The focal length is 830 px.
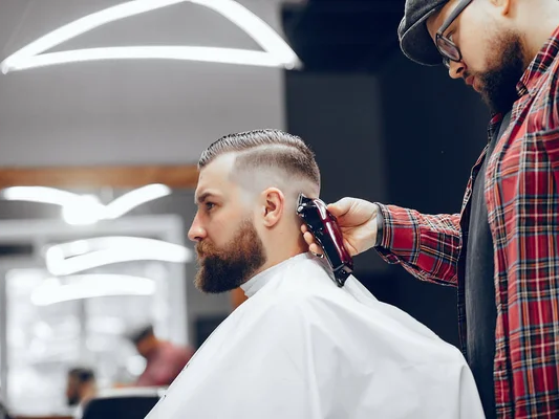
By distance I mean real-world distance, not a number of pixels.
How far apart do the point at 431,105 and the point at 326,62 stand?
151 centimetres

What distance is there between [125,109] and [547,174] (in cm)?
383

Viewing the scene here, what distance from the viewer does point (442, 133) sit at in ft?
10.6

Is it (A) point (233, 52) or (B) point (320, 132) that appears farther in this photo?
(B) point (320, 132)

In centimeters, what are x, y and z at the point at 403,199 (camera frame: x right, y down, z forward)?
(56, -5, 380)

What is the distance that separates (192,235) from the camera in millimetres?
1980

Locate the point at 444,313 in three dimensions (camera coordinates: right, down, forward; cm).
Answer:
(65, 41, 330)

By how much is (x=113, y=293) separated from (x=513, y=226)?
32.0 feet

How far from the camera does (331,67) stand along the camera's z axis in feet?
15.5

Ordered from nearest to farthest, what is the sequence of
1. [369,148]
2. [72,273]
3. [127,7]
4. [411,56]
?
[411,56], [127,7], [369,148], [72,273]

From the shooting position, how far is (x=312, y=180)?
205 cm

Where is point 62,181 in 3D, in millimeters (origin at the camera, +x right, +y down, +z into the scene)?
(-1293, -166, 4969)

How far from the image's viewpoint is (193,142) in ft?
16.6

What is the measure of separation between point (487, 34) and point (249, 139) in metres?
0.63

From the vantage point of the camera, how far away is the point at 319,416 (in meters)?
1.56

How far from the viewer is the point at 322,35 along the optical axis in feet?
16.1

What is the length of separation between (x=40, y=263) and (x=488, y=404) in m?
9.55

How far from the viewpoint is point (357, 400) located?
1619mm

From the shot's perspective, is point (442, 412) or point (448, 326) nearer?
point (442, 412)

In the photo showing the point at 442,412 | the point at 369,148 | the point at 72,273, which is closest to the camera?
the point at 442,412

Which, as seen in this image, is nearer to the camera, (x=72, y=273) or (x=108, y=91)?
(x=108, y=91)

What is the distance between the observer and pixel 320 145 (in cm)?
444

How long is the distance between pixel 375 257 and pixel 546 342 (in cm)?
289
